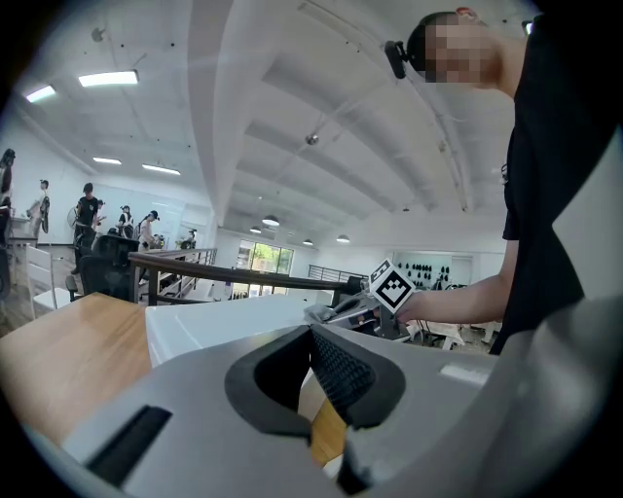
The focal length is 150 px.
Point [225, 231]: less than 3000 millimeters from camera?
No.
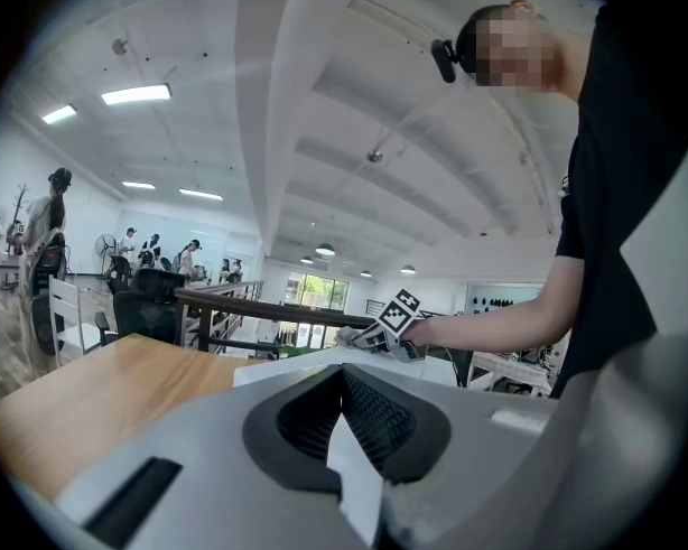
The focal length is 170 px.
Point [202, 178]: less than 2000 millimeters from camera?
No.
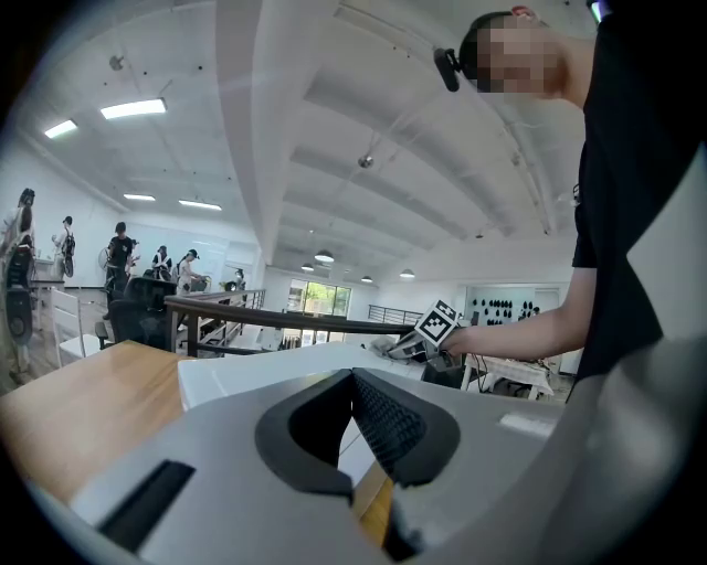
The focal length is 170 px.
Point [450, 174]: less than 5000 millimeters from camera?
Yes.
